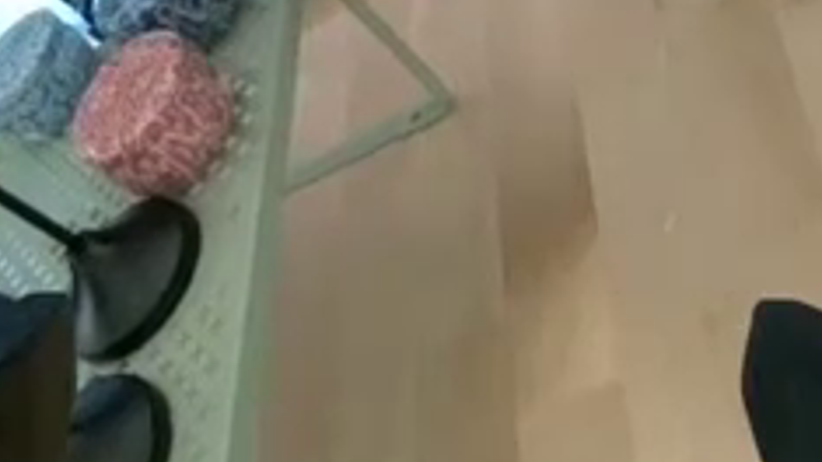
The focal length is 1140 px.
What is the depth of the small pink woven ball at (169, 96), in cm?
44.3
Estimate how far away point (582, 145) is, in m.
0.518
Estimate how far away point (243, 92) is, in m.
0.465
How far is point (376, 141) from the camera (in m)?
0.621
